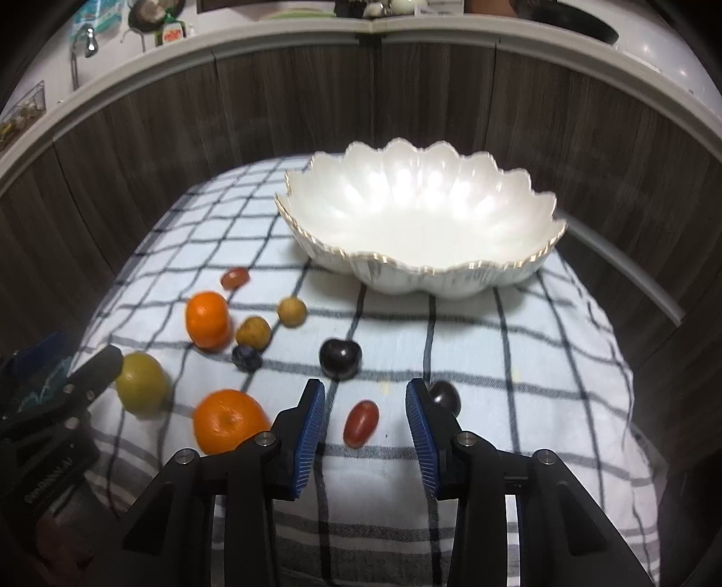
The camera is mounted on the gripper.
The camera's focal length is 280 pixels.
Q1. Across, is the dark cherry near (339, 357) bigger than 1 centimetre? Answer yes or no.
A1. Yes.

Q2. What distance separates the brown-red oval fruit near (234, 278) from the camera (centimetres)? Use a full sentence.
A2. In camera coordinates, the brown-red oval fruit near (234, 278) has a depth of 24.2 centimetres.

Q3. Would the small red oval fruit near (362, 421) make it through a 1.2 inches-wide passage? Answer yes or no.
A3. Yes.

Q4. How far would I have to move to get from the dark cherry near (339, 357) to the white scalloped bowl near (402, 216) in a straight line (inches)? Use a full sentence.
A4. The direct distance between the dark cherry near (339, 357) and the white scalloped bowl near (402, 216) works out to 8.1 inches.

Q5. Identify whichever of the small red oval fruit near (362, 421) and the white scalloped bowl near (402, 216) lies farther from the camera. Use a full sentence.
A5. Ranking the small red oval fruit near (362, 421) and the white scalloped bowl near (402, 216) by depth, the farther comes out as the white scalloped bowl.

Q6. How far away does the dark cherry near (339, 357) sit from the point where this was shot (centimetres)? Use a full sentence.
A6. Along the camera's viewing axis, the dark cherry near (339, 357) is 17.4 centimetres out.

